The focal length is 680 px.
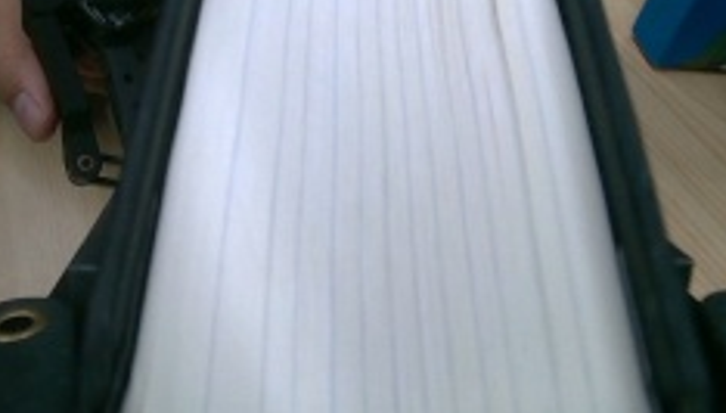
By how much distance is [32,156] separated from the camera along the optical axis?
295 millimetres

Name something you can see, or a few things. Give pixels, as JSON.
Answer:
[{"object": "black book", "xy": [398, 163]}]

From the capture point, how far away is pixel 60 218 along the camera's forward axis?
0.28m

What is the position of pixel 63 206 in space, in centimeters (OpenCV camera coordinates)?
(-13.0, 0.0, 28.3)

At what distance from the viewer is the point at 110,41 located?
0.20m

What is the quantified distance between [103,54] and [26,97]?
0.04 metres

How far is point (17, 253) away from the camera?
0.27 meters

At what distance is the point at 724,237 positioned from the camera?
0.984 feet

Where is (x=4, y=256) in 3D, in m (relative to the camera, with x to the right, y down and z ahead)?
(-0.149, 0.021, 0.268)

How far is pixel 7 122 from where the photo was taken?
0.30 meters

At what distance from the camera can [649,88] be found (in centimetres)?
34.2

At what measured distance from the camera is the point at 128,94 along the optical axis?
206mm
